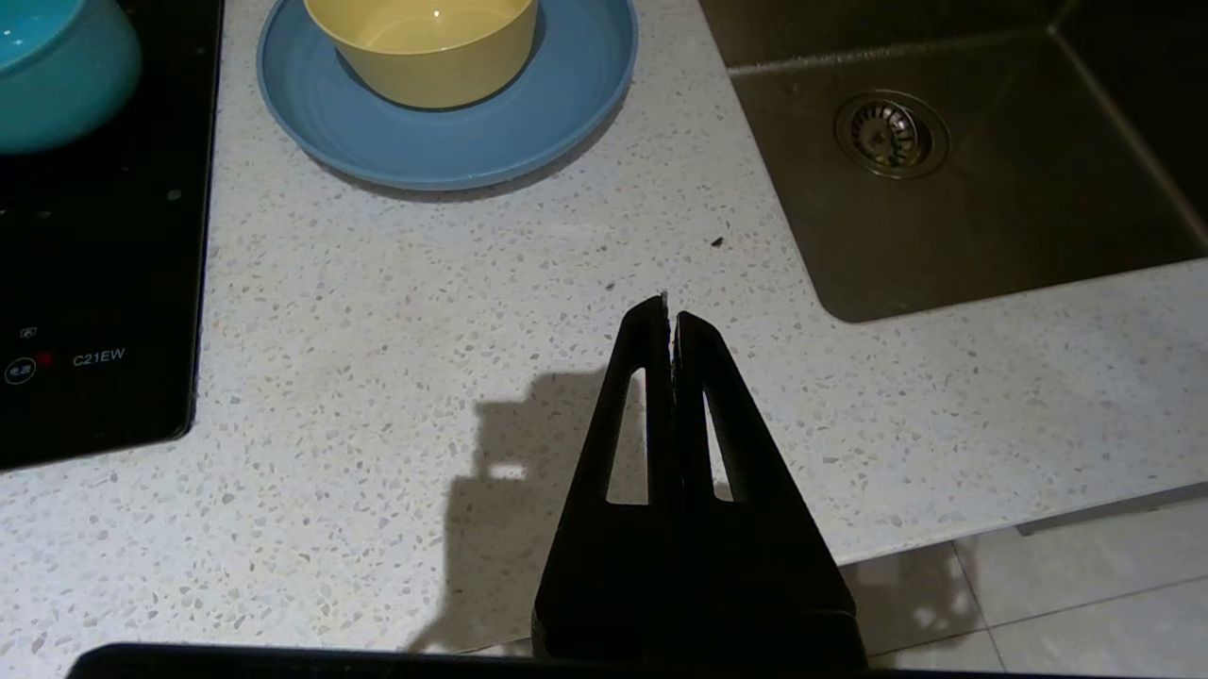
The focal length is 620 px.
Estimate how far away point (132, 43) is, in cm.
31.7
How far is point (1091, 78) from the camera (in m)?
0.642
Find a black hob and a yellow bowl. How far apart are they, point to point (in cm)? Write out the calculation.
Black hob: pixel (107, 196), depth ~ 30.3 cm
Yellow bowl: pixel (446, 64), depth ~ 29.7 cm
Difference in the image plane ~ 18.3 cm
Depth difference = 30.3 - 29.7 = 0.6 cm
Distance = sqrt(difference in the image plane**2 + depth difference**2) = sqrt(18.3**2 + 0.6**2) = 18.3 cm
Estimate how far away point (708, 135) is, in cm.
33.7
